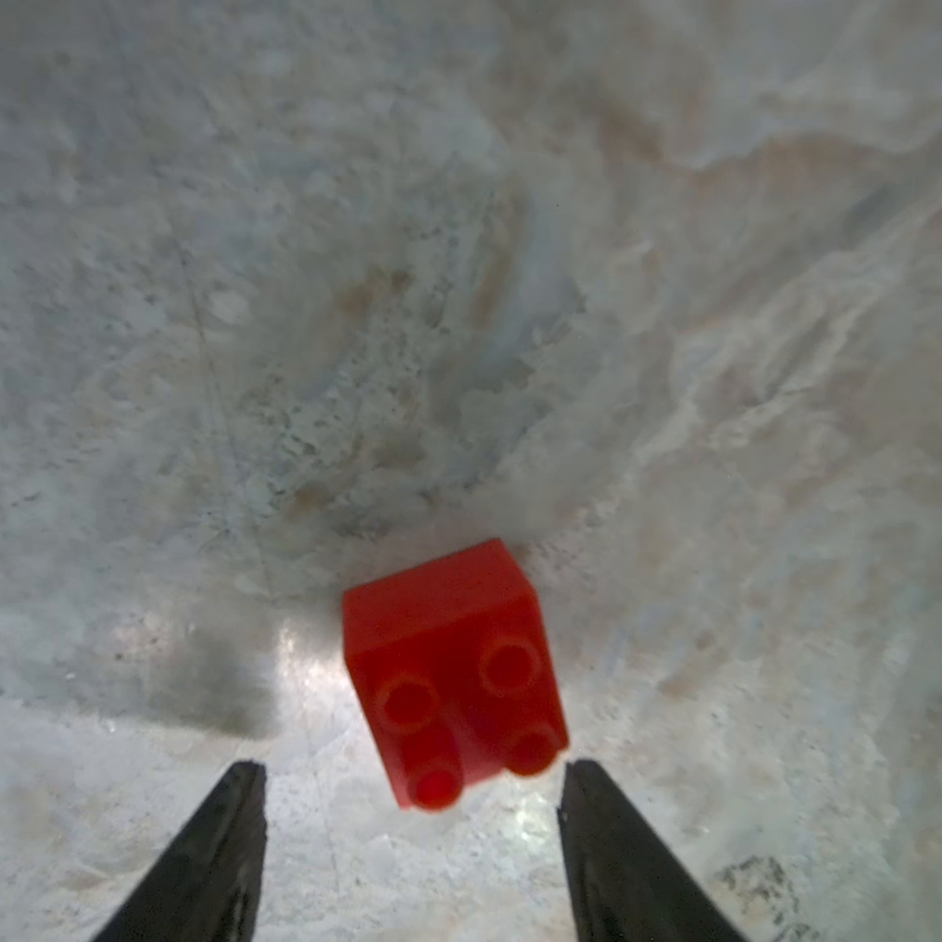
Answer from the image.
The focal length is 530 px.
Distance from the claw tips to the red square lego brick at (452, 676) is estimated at 2.6 cm.
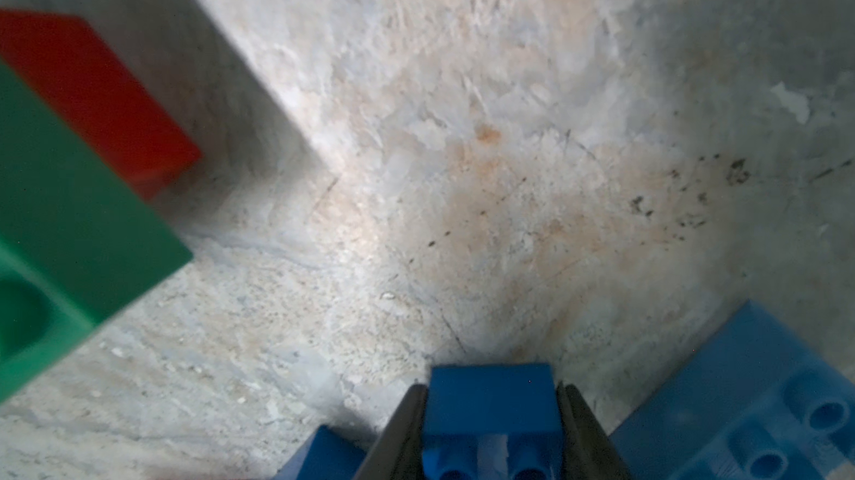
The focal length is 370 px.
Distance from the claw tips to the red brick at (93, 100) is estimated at 10.1 cm.
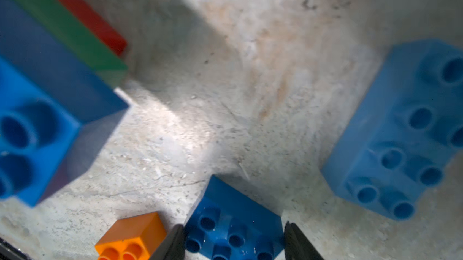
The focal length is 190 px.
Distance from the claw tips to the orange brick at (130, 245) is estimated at 5.8 cm.
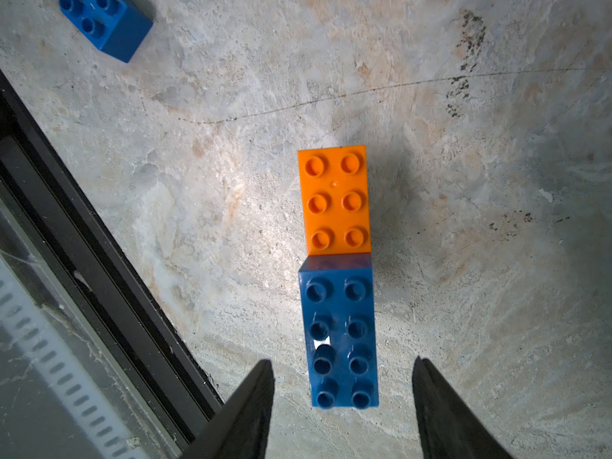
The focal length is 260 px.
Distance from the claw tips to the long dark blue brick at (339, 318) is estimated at 2.1 cm.
